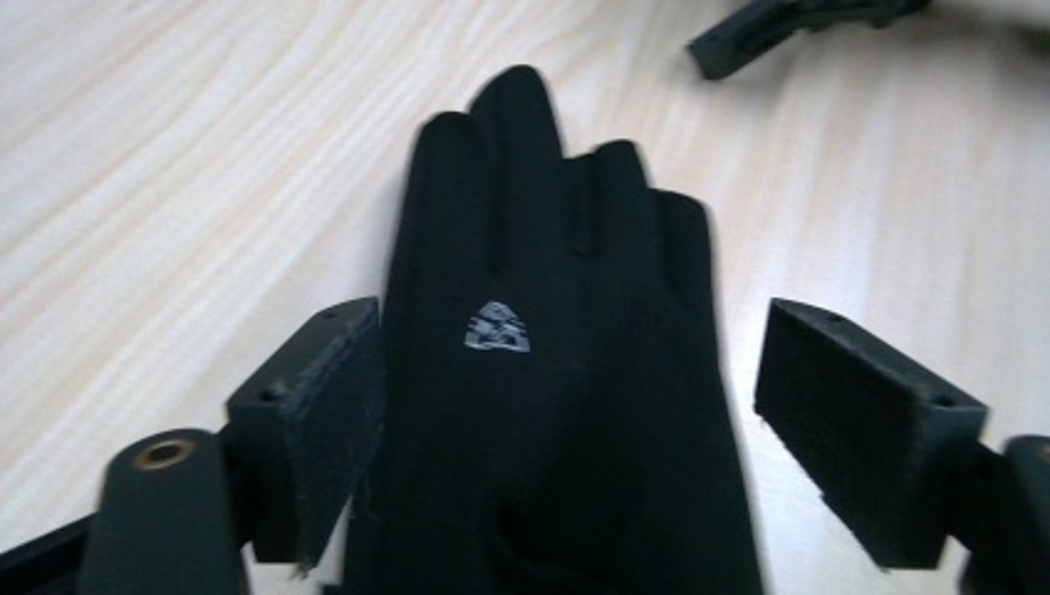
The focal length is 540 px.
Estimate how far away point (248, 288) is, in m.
0.173
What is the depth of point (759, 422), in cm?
17.0
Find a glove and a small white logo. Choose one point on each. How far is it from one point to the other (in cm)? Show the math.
Glove: at (555, 482), depth: about 12.7 cm
Small white logo: at (494, 328), depth: about 14.1 cm
Gap across the image: about 3.9 cm
Depth gap = 14.1 - 12.7 = 1.4 cm
Total distance = sqrt(gap across the image^2 + depth gap^2) = sqrt(3.9^2 + 1.4^2) = 4.1 cm
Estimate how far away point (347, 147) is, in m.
0.203
